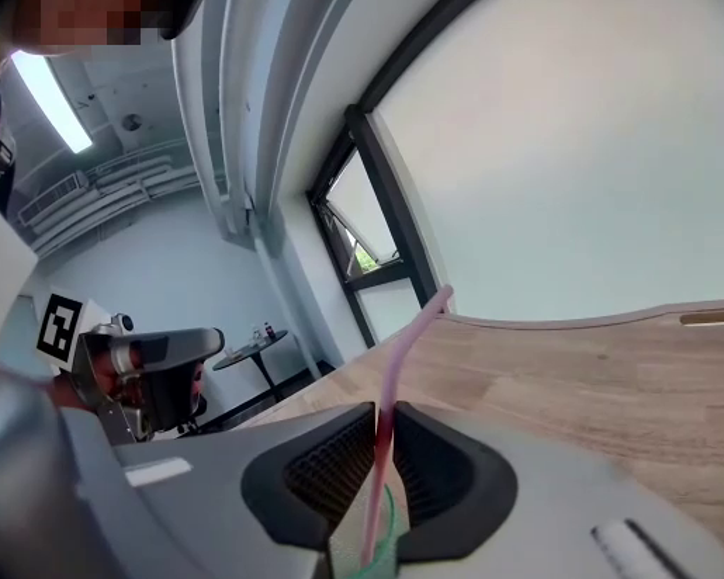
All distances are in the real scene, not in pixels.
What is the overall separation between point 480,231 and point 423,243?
305 millimetres

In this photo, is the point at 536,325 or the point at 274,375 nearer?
the point at 536,325

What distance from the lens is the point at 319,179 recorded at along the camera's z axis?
1.531 m

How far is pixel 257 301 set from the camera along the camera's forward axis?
2.398 m

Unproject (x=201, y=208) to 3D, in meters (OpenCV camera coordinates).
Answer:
(-1.911, -0.957, 2.199)

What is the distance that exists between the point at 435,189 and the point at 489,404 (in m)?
0.869

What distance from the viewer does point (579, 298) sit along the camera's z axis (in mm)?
483

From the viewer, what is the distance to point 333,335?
1738mm

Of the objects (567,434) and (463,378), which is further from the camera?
(463,378)

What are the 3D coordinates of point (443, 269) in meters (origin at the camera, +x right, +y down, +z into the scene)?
(0.389, -0.101, 0.974)

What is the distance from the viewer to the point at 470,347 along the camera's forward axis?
358 millimetres

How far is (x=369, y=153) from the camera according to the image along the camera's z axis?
0.950 meters

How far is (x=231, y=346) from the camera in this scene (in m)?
2.225

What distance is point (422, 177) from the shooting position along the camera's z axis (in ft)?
2.866

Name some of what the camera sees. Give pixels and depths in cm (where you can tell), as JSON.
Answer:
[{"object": "pink straw", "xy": [391, 374], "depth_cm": 9.8}, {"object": "green cup", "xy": [369, 572]}]

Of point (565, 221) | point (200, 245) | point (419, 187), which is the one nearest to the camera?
point (565, 221)

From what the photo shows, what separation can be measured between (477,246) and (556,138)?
47.5 cm

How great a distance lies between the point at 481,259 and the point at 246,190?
211.9 centimetres
